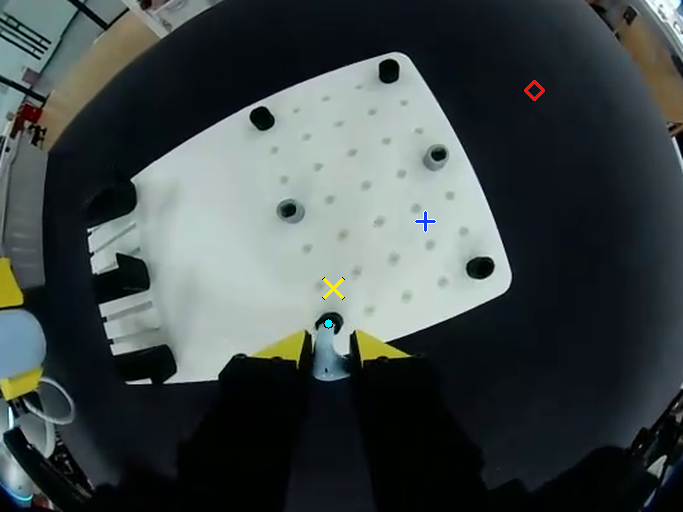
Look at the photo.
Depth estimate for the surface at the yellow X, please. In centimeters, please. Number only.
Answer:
13.5
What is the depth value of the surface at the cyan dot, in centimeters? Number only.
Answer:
12.3
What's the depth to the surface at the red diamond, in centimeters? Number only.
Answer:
12.6
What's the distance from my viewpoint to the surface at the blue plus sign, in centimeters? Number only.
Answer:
13.0
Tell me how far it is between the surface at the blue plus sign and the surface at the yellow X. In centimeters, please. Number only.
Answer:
5.8
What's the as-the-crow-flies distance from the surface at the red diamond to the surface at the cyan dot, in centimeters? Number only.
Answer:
20.7
